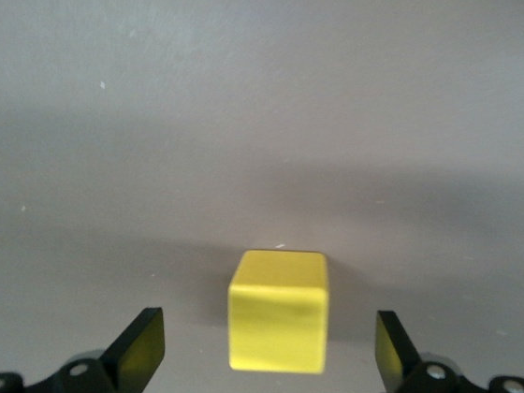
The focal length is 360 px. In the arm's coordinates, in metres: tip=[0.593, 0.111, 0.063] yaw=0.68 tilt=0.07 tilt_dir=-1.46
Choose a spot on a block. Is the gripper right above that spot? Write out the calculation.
Block: pixel (280, 310)
Where the gripper would land: (276, 302)
Gap right in the picture ≈ 0.002 m
Gap up in the picture ≈ -0.004 m
Picture right, in the arm's axes = (cos(yaw), sin(yaw)) = (cos(0.68), sin(0.68)) = (0.778, 0.629)
Picture up, in the arm's axes = (-sin(yaw), cos(yaw)) = (-0.629, 0.778)
Move = gap right × picture right + gap up × picture up = 0.002 × (0.778, 0.629) + (-0.004) × (-0.629, 0.778) = (0.004, -0.002) m
New position = tip + move = (0.593, 0.111) + (0.004, -0.002) = (0.597, 0.109) m
Length of the move = √(0.004² + (-0.002)²) = 0.004 m
Lined up (within 0.02 m)? 0.004 < 0.02, so yes
